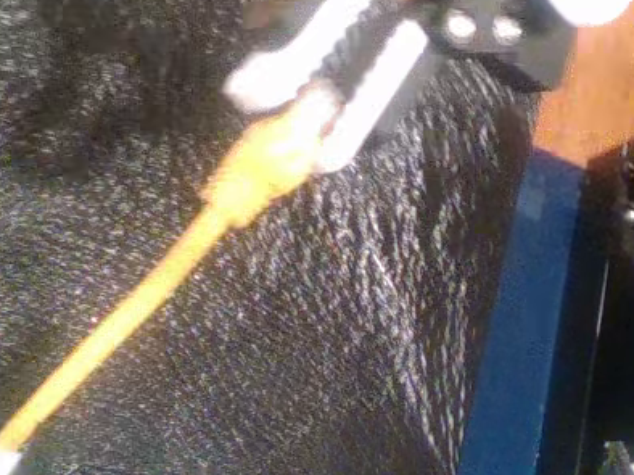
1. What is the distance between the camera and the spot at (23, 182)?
533 mm
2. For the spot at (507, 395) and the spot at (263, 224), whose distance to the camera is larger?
The spot at (507, 395)
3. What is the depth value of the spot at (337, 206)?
608 mm
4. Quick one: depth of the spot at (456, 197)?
645 mm
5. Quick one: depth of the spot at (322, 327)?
593 mm
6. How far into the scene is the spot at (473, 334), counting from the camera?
640 mm
